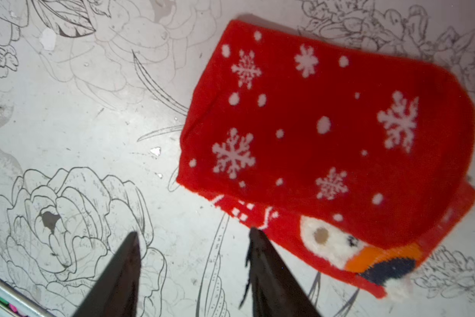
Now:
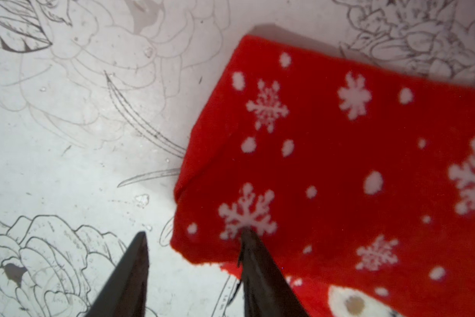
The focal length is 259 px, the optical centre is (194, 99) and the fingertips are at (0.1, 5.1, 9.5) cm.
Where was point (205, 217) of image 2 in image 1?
[202, 154]
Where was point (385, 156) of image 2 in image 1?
[331, 105]
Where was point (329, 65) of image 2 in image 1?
[288, 39]
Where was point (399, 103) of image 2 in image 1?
[339, 66]
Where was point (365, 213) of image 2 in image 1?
[319, 149]
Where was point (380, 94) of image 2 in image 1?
[325, 60]
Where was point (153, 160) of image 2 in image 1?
[165, 118]
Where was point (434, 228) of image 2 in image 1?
[370, 160]
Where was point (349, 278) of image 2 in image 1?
[313, 207]
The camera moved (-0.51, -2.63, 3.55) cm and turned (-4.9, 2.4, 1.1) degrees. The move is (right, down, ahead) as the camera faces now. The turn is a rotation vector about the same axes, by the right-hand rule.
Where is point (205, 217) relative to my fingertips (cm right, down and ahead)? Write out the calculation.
In image 1: (202, 154)
Lens distortion: small
Corrected for the turn = (202, 154) rotated by (4.9, -2.4, -1.1) degrees = (192, 131)
Disparity in y = 131 - 217 = -86 px
Pixels from centre = 131 - 99 = 32 px
Depth = (focal length · move down - pixels from centre · move ahead) / disparity = (259 · (-2.63) - 32 · 3.55) / (-86) = (-681.17 - 113.6) / (-86) = -794.77 / (-86) = 9.2 cm
Right of the camera ≈ 0.4 cm
Down from the camera ≈ 3.9 cm
From the fingertips = (right, down, depth) - fingertips = (0.4, 3.9, 9.2) - (0.1, 5.1, 9.5) = (0.3, -1.2, -0.3) cm
Would closing now pinch that exact spot? maybe
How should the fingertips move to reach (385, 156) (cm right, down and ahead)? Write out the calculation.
In image 1: (331, 105)
Lens distortion: small
Corrected for the turn = (331, 105) rotated by (4.9, -2.4, -1.1) degrees = (318, 80)
Disparity in y = 80 - 156 = -76 px
Pixels from centre = 80 - 99 = -19 px
Depth = (focal length · move down - pixels from centre · move ahead) / disparity = (259 · (-2.63) - (-19) · 3.55) / (-76) = (-681.17 - (-67.45)) / (-76) = -613.72 / (-76) = 8.1 cm
Right of the camera ≈ 6.0 cm
Down from the camera ≈ 1.6 cm
From the fingertips = (right, down, depth) - fingertips = (6.0, 1.6, 8.1) - (0.1, 5.1, 9.5) = (5.9, -3.5, -1.4) cm
Would closing now pinch that exact spot? no
